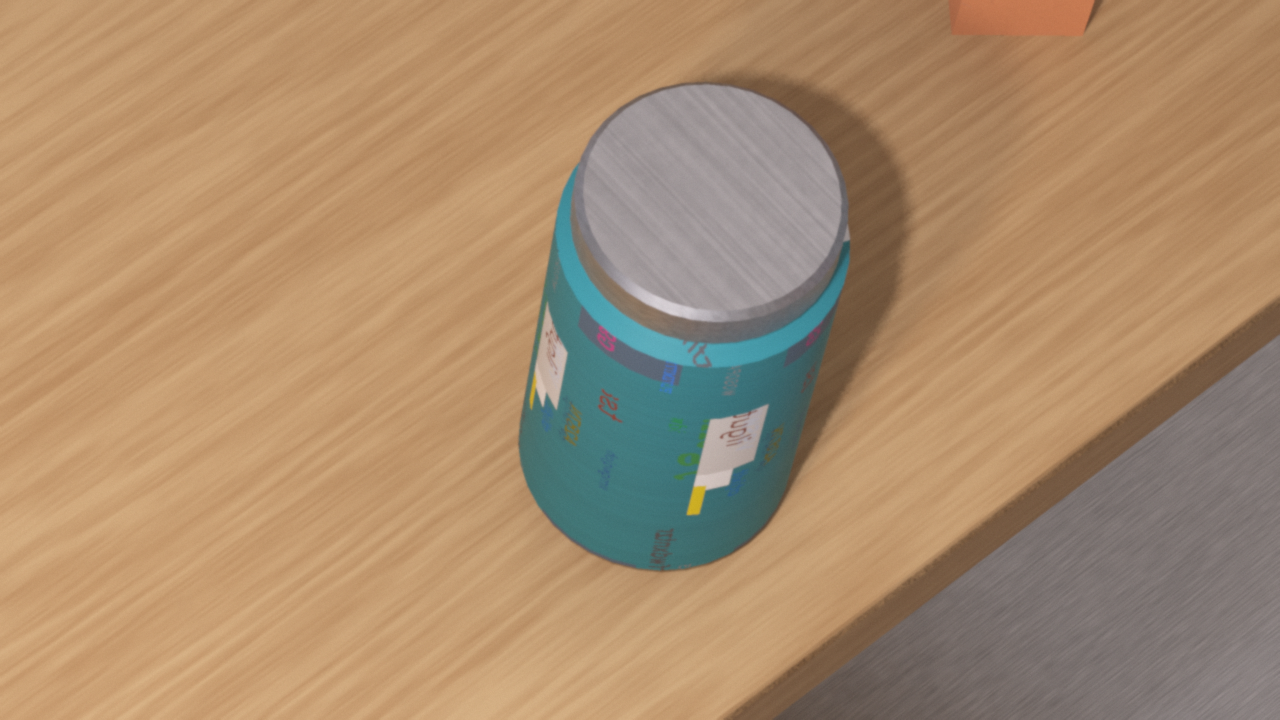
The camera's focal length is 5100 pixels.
Checking the point at column 1204, row 453 against the point at column 621, row 411, the one with less depth is the point at column 621, row 411.
The range from the camera to the jar at column 683, row 324 is 1.2 m.
The depth of the point at column 1232, row 695 exceeds that of the point at column 791, row 384 by 0.9 m.
In camera coordinates, the point at column 600, row 331 has a depth of 1.2 m.
The point at column 245, row 391 lies at roughly 1.4 m from the camera.
The point at column 794, row 385 has a depth from the camera of 1.3 m.
